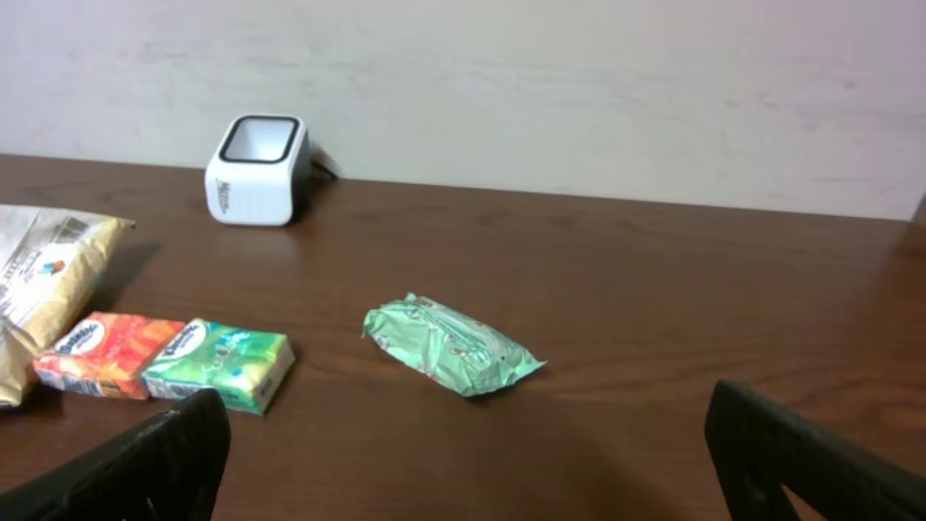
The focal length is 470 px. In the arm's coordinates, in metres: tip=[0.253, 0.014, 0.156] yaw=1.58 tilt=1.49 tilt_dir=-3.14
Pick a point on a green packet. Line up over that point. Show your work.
Green packet: at (442, 342)
Where the gripper would land: below the image
Error right in the image ≈ -0.007 m
Error up in the image ≈ 0.177 m
Image right, in the arm's axes = (cos(yaw), sin(yaw)) = (cos(1.58), sin(1.58)) = (-0.009, 1.000)
Image up, in the arm's axes = (-sin(yaw), cos(yaw)) = (-1.000, -0.009)
Move = error right × image right + error up × image up = -0.007 × (-0.009, 1.000) + 0.177 × (-1.000, -0.009) = (-0.177, -0.009) m
Goal = tip + move = (0.253, 0.014) + (-0.177, -0.009) = (0.076, 0.005) m
Distance to move = √((-0.177)² + (-0.009)²) = 0.177 m
Already lined up (within 0.02 m)? 0.177 ≥ 0.02, so no
